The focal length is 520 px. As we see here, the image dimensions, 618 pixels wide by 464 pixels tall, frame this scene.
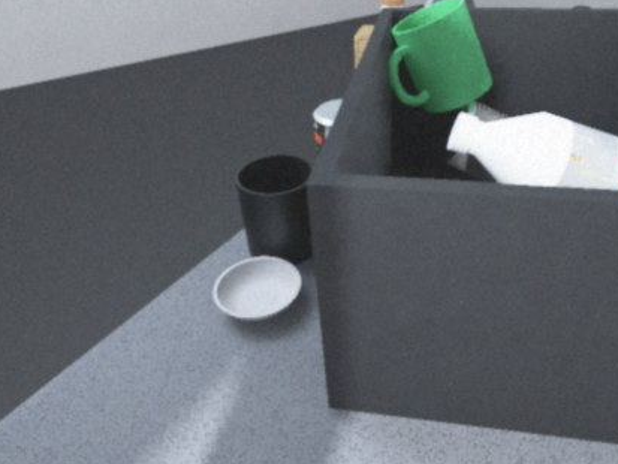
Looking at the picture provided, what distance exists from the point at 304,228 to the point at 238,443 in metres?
0.226

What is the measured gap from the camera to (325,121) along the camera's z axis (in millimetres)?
624

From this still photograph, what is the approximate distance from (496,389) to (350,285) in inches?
5.52

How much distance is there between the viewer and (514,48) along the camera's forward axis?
0.589 m

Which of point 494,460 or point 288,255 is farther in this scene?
point 288,255

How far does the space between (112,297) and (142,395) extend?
1347mm

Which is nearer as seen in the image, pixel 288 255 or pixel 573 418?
pixel 573 418

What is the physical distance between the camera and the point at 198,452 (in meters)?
0.420

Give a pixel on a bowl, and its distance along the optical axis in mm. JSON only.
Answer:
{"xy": [256, 288], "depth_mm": 555}

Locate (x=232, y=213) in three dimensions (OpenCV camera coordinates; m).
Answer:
(-0.293, -0.074, 2.043)

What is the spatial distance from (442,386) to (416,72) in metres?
0.329

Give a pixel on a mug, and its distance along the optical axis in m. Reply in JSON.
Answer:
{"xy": [440, 57], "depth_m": 0.520}

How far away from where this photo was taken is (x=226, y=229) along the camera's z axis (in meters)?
1.960

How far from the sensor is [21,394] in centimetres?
145.7

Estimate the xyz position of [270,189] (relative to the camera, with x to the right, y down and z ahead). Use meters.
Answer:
(-0.045, -0.051, 0.616)

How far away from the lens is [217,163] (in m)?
2.362

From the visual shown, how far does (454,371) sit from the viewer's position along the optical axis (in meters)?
0.377

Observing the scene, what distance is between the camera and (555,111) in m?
0.623
